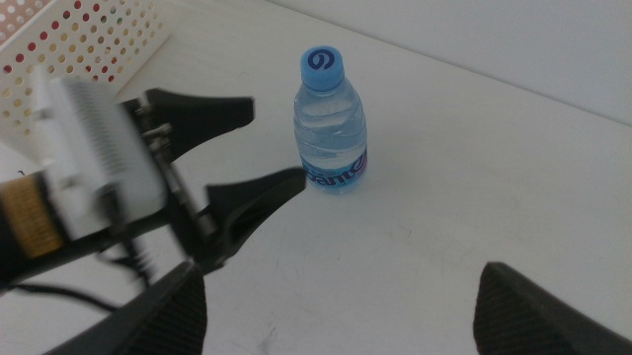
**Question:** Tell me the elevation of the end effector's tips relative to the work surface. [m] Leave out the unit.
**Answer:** 0.290

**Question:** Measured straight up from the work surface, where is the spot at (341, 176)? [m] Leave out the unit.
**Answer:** 0.058

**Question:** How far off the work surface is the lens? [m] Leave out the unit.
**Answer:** 0.408

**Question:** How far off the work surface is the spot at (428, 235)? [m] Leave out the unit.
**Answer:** 0.000

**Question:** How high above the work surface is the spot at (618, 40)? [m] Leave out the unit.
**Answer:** 0.102

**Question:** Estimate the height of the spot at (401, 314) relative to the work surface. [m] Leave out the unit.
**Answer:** 0.000

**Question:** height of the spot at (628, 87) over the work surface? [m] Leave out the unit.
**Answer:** 0.051

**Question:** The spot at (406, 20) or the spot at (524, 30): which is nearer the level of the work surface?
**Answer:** spot at (406, 20)

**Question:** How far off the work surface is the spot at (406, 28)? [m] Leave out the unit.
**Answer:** 0.028

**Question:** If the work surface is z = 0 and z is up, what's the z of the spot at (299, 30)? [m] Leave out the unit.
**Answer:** 0.018

